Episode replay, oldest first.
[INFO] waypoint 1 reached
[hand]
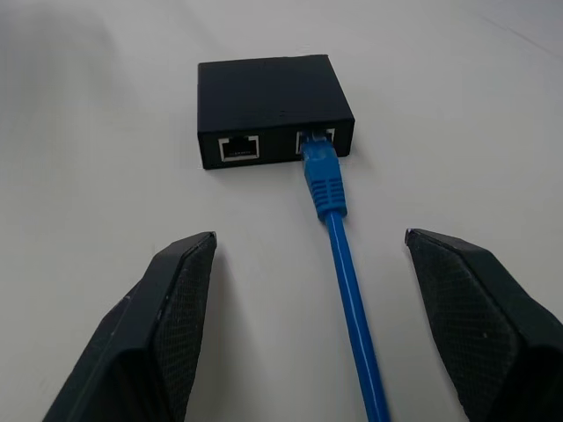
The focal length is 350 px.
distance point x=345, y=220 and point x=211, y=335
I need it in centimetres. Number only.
6.2
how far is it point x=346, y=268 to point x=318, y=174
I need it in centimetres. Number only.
3.6
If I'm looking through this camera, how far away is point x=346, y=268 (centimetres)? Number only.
10.3
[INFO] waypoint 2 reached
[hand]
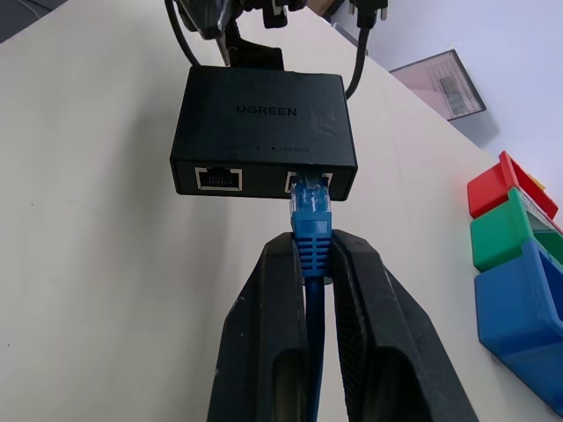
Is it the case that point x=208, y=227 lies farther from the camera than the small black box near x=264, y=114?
Yes
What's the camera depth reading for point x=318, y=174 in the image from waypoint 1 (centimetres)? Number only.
12.3
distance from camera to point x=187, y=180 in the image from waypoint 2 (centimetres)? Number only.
12.6
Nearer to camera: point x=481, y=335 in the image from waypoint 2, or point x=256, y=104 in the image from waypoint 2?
point x=256, y=104 in the image from waypoint 2
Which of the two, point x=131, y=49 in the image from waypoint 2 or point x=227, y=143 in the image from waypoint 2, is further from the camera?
point x=131, y=49 in the image from waypoint 2
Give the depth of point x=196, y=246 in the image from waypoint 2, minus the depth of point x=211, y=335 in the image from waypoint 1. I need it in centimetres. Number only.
13.4
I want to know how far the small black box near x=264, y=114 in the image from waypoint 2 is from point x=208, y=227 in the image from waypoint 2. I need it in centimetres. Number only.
12.9
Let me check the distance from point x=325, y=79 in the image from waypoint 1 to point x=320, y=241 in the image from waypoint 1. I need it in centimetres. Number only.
7.3
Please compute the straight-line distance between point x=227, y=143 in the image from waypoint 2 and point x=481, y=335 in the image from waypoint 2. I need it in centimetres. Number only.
37.1
